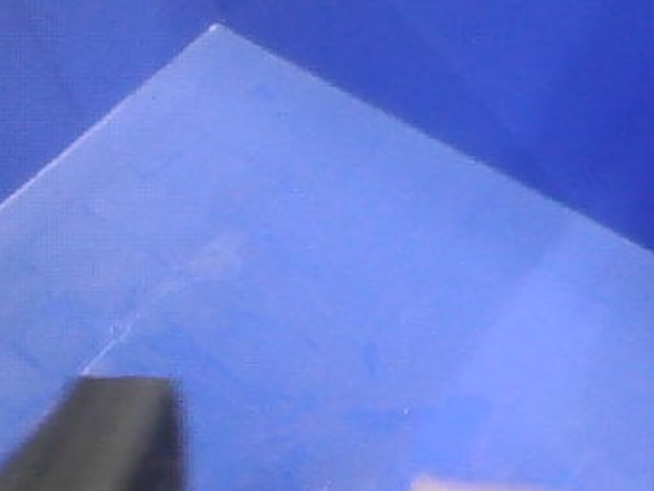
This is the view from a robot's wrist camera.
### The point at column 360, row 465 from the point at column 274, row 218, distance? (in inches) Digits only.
4.8

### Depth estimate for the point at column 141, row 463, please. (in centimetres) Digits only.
9.9

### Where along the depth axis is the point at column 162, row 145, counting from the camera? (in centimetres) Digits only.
46.2

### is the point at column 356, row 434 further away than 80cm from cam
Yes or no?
No

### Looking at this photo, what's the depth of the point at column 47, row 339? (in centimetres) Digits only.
40.8

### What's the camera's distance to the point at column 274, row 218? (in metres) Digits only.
0.428

